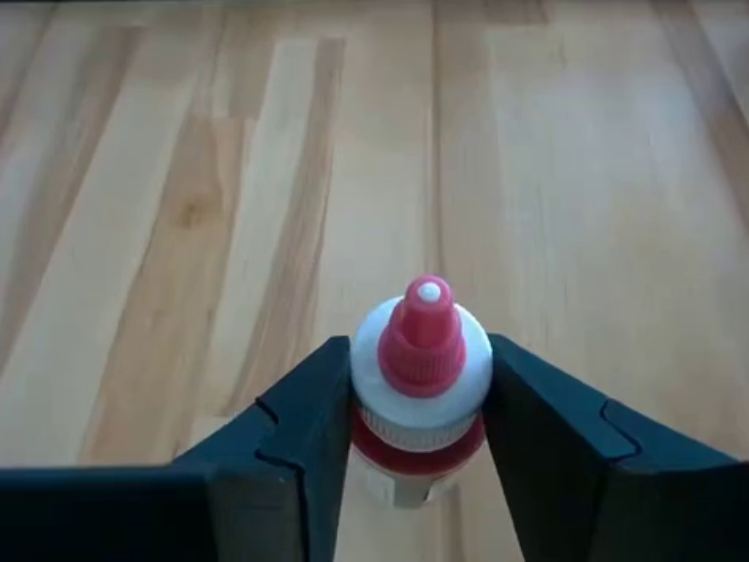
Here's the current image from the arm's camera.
Judging by eye, the pink cap at 420,350 is 9 cm from the camera.
